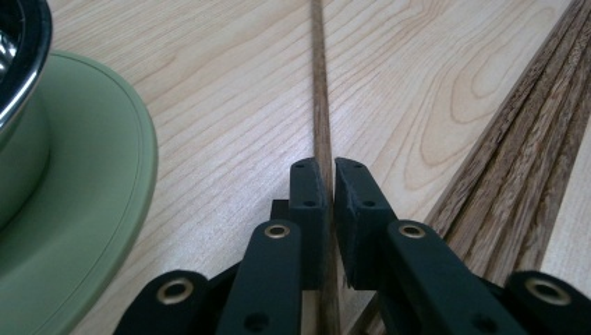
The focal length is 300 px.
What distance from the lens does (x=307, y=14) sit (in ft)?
0.577

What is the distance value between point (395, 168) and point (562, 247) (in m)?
0.063

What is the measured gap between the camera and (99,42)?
0.519ft

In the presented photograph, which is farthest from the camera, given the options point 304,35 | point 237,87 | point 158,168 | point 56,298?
point 304,35

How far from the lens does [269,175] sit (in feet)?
0.391

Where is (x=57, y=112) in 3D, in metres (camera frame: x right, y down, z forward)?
(-0.100, -0.023, 0.126)

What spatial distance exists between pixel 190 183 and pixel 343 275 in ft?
0.219

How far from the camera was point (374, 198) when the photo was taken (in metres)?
0.077

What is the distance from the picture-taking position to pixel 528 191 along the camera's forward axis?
0.115 m

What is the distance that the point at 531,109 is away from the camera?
13.9cm

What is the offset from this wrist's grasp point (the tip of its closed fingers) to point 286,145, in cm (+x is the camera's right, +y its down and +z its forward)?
(-1.4, -1.5, 1.4)

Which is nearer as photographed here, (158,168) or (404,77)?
(158,168)

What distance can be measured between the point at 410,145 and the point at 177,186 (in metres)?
0.096

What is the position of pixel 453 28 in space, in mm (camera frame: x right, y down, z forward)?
(92, -80, 173)

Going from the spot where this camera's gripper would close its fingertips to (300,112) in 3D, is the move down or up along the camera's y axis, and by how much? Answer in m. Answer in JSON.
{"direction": "up", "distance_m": 0.031}

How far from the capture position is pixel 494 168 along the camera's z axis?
121mm

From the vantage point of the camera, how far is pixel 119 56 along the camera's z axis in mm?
153

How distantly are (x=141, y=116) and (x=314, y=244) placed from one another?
0.315 ft

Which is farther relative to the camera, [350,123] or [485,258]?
[350,123]

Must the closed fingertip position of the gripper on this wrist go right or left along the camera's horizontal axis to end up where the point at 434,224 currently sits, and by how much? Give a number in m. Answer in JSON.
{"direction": "right", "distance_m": 0.040}

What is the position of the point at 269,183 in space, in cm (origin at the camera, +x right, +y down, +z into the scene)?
(-0.9, 0.6, 11.7)

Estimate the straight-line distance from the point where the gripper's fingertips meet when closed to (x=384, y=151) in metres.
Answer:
0.033

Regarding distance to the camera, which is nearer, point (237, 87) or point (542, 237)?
point (542, 237)

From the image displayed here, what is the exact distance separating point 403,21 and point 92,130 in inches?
6.71

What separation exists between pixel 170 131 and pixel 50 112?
5.1 cm

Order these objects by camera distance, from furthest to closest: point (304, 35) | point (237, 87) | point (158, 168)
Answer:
1. point (304, 35)
2. point (237, 87)
3. point (158, 168)

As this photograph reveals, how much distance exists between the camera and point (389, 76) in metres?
0.150
